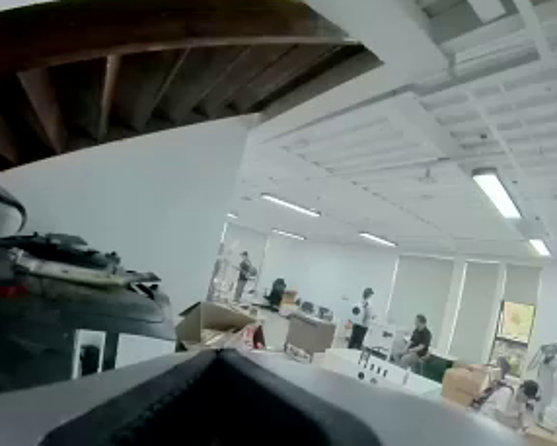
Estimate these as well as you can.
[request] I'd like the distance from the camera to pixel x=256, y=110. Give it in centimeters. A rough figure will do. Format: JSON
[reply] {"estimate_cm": 239}
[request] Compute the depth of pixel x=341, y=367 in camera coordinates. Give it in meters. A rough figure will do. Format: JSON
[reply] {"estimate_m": 3.92}
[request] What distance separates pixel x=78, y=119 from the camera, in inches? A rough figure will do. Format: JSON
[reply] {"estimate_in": 54}
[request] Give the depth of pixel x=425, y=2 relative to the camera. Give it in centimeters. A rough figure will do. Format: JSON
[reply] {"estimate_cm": 119}
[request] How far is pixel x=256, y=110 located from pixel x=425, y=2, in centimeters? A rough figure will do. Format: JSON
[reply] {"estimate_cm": 153}
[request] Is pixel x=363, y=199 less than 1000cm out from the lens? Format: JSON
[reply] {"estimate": true}
